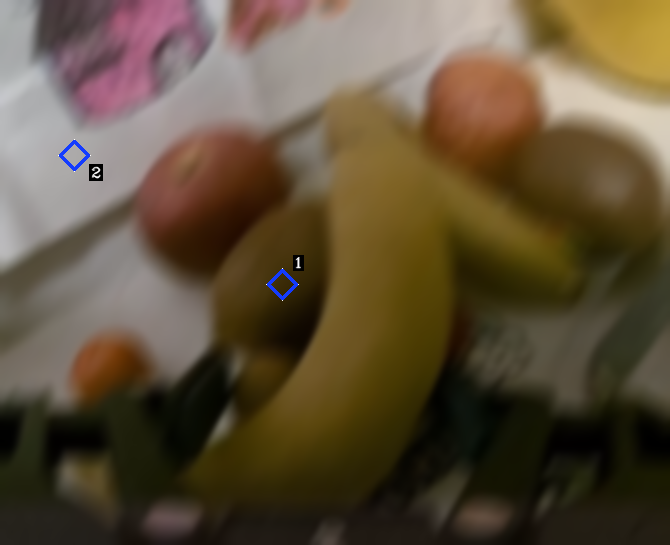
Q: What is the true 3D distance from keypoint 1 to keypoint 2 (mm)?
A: approx. 121 millimetres
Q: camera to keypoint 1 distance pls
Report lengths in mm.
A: approx. 170 millimetres
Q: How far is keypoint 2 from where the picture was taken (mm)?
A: approx. 212 millimetres
